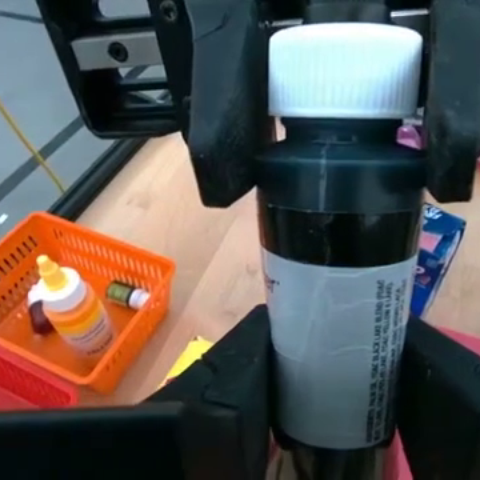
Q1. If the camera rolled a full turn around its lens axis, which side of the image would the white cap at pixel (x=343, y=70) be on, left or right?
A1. right

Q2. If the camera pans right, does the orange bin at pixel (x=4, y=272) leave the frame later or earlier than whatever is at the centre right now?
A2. earlier

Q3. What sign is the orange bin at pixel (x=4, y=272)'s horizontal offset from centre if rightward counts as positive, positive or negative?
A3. negative

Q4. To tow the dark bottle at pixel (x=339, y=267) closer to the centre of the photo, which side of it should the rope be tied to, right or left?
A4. left

